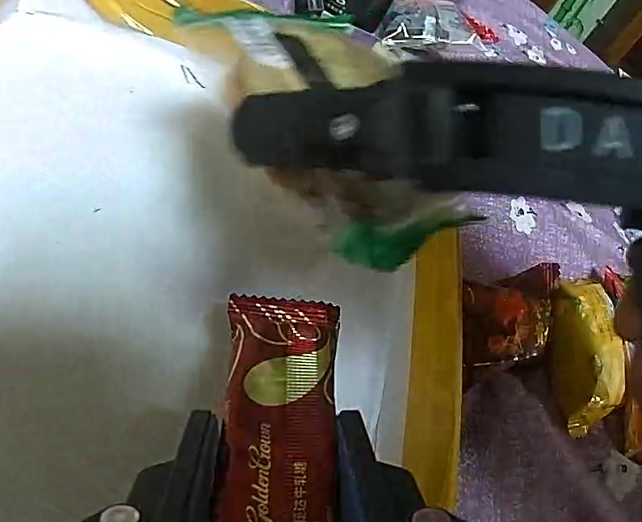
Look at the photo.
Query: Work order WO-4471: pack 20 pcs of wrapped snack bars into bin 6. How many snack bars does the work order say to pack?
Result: The work order says to pack 20 pcs.
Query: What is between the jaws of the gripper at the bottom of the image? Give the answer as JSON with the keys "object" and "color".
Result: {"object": "snack packet", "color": "dark red"}
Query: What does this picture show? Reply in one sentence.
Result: A dark red Golden Crown snack packet sits between black gripper jaws over a white surface with a yellow edge, while another black gripping tool holds a blurry green-ended packet above it and more wrapped snacks lie on a purple floral cloth.
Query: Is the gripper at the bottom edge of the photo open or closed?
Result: Partly open, around a packet
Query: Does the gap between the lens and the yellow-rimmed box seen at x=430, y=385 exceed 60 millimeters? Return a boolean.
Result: True
